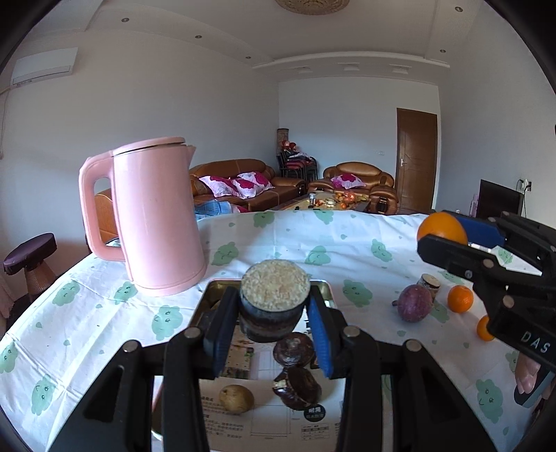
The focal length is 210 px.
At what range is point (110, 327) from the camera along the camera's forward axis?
20.6 cm

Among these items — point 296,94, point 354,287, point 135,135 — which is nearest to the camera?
point 354,287

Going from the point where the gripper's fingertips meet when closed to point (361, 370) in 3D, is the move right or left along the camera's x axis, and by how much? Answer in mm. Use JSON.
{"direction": "right", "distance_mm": 30}

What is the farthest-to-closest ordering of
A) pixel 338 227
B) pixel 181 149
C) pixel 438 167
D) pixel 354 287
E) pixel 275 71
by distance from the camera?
pixel 275 71
pixel 438 167
pixel 338 227
pixel 354 287
pixel 181 149

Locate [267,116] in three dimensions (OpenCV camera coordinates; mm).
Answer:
(-96, -2536, 3954)

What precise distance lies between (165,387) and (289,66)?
15.035 ft

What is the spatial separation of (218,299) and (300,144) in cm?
462.1

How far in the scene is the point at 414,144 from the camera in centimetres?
320.5

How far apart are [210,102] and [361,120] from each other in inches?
113.71

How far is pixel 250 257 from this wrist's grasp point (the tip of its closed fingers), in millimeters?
267

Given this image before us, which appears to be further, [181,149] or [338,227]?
[338,227]

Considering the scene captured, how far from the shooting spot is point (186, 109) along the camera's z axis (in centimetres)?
234.5

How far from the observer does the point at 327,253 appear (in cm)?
40.2

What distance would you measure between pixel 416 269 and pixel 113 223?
4.722ft

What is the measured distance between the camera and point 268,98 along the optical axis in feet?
12.538

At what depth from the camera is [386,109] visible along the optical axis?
3205mm

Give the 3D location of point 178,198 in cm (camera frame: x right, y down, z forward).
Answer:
(-13.3, -5.6, 28.0)

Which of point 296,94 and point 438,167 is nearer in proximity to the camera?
point 438,167

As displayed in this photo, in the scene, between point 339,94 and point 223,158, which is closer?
point 223,158

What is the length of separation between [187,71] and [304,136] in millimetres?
2819

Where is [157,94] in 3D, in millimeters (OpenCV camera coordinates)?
(-1418, -1782, 1901)

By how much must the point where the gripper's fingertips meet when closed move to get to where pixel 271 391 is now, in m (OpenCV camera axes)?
(0.000, 0.105, 0.026)

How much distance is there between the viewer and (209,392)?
0.495ft

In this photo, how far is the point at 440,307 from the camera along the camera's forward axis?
9.23 inches

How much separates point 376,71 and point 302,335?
4.644 meters

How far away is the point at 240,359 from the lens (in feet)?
0.630

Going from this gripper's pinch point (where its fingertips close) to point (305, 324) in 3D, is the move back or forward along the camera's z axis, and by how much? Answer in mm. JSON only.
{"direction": "forward", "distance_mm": 106}
